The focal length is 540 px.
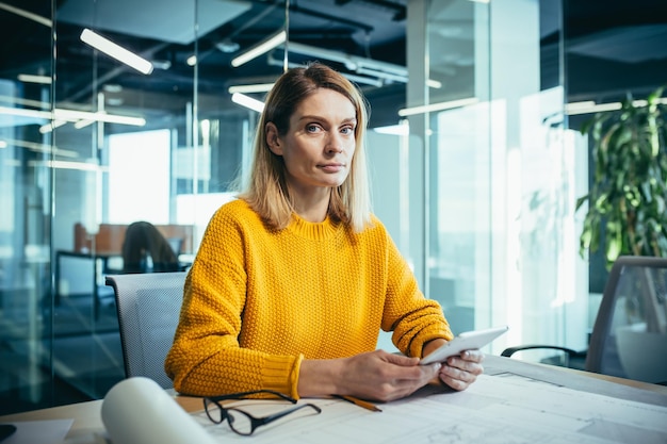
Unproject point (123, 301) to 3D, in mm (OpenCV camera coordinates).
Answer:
(-525, 199, 1357)

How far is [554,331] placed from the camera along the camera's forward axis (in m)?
4.32

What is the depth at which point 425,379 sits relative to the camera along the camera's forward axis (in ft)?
3.31

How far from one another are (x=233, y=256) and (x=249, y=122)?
230cm

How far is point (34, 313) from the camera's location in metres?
3.15

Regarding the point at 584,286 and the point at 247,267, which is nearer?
the point at 247,267

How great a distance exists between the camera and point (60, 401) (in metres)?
3.23

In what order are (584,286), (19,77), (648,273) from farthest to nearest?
(584,286) > (19,77) > (648,273)

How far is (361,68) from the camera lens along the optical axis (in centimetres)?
641

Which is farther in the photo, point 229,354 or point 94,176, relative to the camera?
point 94,176

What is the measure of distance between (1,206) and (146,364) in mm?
2098

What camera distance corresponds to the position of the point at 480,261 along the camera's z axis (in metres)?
4.19

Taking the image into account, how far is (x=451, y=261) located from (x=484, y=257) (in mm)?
252

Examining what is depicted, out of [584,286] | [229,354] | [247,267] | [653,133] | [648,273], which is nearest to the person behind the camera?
[229,354]

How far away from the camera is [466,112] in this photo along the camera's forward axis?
4199mm

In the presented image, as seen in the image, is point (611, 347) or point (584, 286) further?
point (584, 286)

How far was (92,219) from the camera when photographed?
10.2ft

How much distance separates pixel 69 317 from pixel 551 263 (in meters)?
3.49

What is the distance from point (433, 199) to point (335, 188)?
289 centimetres

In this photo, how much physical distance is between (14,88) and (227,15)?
1.28 metres

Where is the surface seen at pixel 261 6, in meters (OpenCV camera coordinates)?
(-0.46, -1.38, 3.50)

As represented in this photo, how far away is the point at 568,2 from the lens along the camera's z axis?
5281 mm

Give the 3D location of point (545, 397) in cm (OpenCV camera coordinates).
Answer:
(39, 33, 101)
